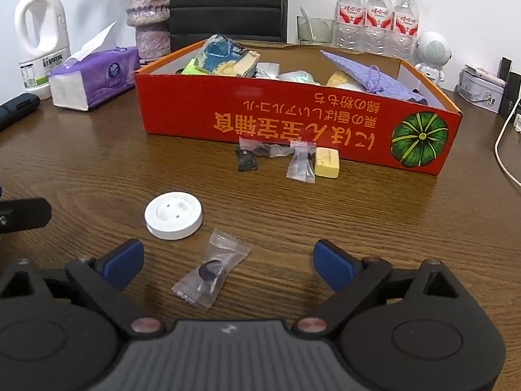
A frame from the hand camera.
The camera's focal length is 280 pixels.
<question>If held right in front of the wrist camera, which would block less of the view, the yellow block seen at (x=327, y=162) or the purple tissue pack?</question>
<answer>The yellow block.</answer>
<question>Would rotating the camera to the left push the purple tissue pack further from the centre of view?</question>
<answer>No.</answer>
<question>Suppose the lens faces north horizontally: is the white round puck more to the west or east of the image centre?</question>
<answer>West.</answer>
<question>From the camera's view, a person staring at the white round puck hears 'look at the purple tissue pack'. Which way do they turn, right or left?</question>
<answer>Left.</answer>
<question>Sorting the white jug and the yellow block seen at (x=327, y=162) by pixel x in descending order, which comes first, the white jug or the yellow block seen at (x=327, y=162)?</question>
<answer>The yellow block.</answer>
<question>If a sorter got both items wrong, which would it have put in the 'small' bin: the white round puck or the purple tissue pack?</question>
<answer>The purple tissue pack.</answer>
